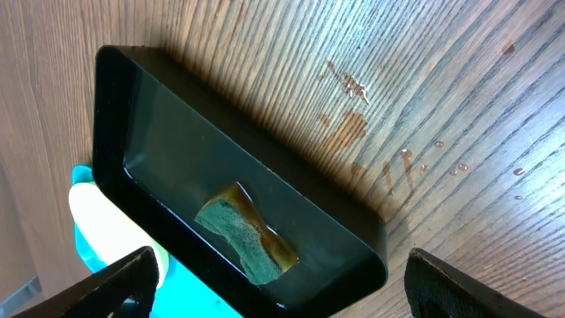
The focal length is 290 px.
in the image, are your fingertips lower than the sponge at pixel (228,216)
Yes.
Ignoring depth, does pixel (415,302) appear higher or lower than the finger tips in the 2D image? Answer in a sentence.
Pixel (415,302) is lower in the 2D image.
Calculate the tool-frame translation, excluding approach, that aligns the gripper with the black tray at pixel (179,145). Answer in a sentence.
To center the black tray at pixel (179,145) on the tool axis, the gripper moves 3.8 in to the left and 1.2 in down.
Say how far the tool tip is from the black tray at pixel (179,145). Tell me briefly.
Distance from the fingertips to the black tray: 8.2 in.
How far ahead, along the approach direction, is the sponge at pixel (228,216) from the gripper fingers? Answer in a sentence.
Along where the gripper points, the separation between its tips and the sponge at pixel (228,216) is 5.4 in.
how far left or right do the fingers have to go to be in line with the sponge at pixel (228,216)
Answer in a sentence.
Lining my fingers up with the sponge at pixel (228,216) takes a sideways move of 1.8 in to the left.
